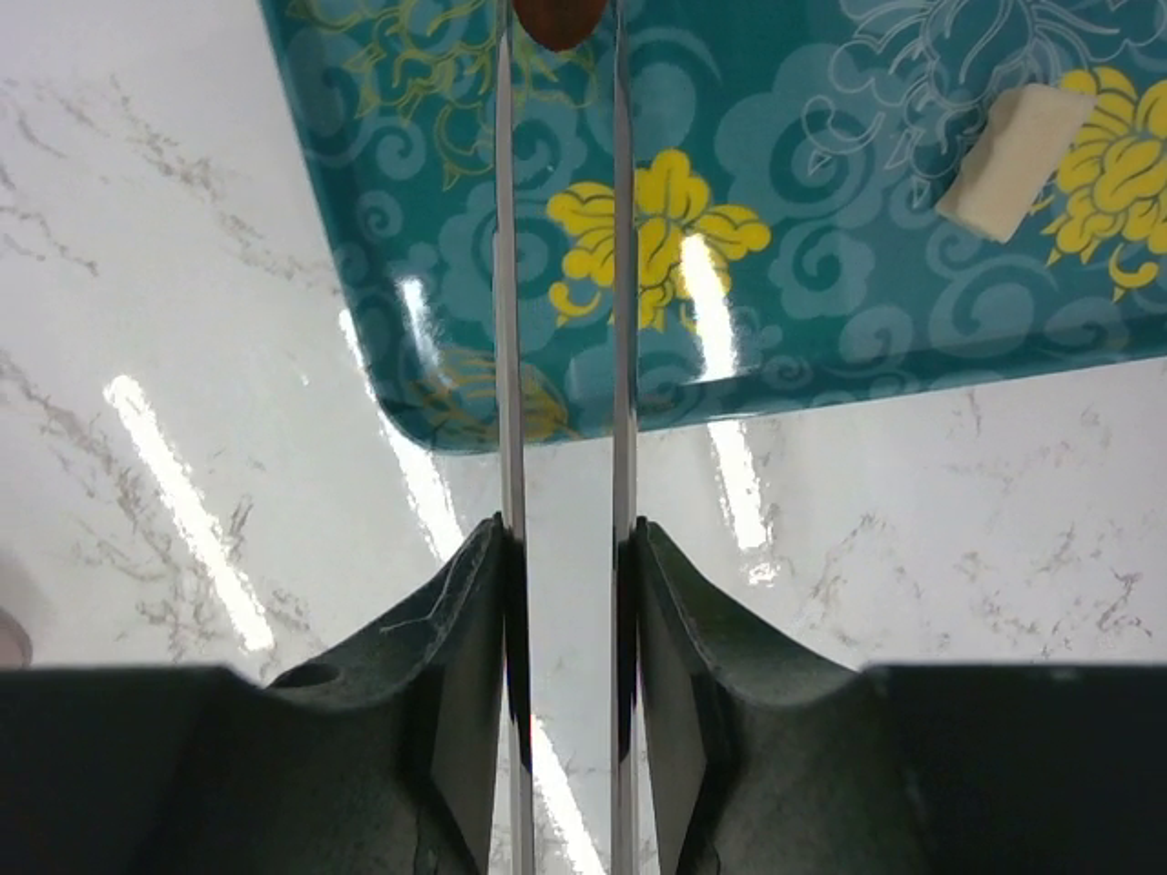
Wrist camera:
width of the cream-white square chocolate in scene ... 2.0cm.
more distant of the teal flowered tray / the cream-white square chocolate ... The teal flowered tray.
